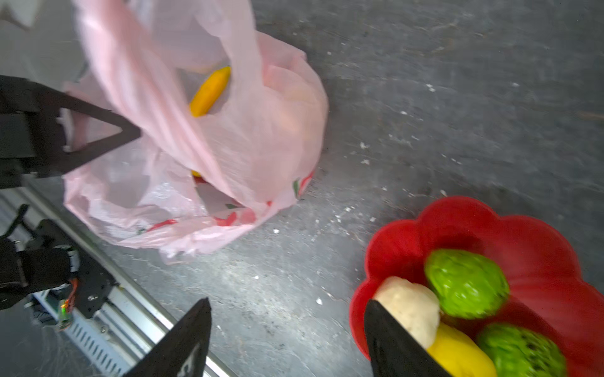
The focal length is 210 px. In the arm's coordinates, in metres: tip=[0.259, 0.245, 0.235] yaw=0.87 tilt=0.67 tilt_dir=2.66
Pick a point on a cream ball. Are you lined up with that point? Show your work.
Cream ball: pixel (408, 303)
Where the gripper would land if it went straight down: (313, 253)
Gap right in the image ~ 0.102 m
Gap up in the image ~ -0.041 m
Image right, in the arm's axes = (cos(yaw), sin(yaw)) = (cos(0.87), sin(0.87)) = (0.645, 0.764)
Image up, in the arm's axes = (-sin(yaw), cos(yaw)) = (-0.764, 0.645)
Move = gap right * image right + gap up * image up = 0.102 * (0.645, 0.764) + (-0.041) * (-0.764, 0.645) = (0.097, 0.051) m
Target = tip + move = (0.259, 0.245) + (0.097, 0.051) = (0.356, 0.296) m
Distance to move = sqrt(0.097**2 + 0.051**2) = 0.110 m
Lined up (within 0.02 m)? 0.110 >= 0.02, so no
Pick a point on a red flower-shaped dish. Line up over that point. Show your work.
Red flower-shaped dish: pixel (458, 215)
Where the gripper would land if it went straight down: (313, 253)
Gap right in the image ~ 0.181 m
Gap up in the image ~ 0.046 m
Image right, in the arm's axes = (cos(yaw), sin(yaw)) = (cos(0.87), sin(0.87)) = (0.645, 0.764)
Image up, in the arm's axes = (-sin(yaw), cos(yaw)) = (-0.764, 0.645)
Move = gap right * image right + gap up * image up = 0.181 * (0.645, 0.764) + 0.046 * (-0.764, 0.645) = (0.082, 0.168) m
Target = tip + move = (0.259, 0.245) + (0.082, 0.168) = (0.341, 0.413) m
Distance to move = sqrt(0.082**2 + 0.168**2) = 0.187 m
Lined up to begin with (within 0.02 m)? 0.187 >= 0.02, so no
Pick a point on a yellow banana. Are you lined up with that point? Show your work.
Yellow banana: pixel (211, 91)
Where the gripper would land if it went straight down: (313, 253)
Gap right in the image ~ -0.163 m
Gap up in the image ~ 0.251 m
Image right, in the arm's axes = (cos(yaw), sin(yaw)) = (cos(0.87), sin(0.87)) = (0.645, 0.764)
Image up, in the arm's axes = (-sin(yaw), cos(yaw)) = (-0.764, 0.645)
Move = gap right * image right + gap up * image up = -0.163 * (0.645, 0.764) + 0.251 * (-0.764, 0.645) = (-0.297, 0.037) m
Target = tip + move = (0.259, 0.245) + (-0.297, 0.037) = (-0.038, 0.282) m
Distance to move = sqrt((-0.297)**2 + 0.037**2) = 0.299 m
Lined up (within 0.02 m)? 0.299 >= 0.02, so no
